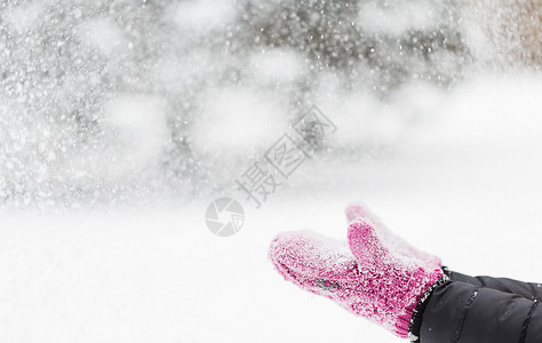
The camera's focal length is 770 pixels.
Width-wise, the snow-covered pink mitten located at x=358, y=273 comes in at 0.111 metres.
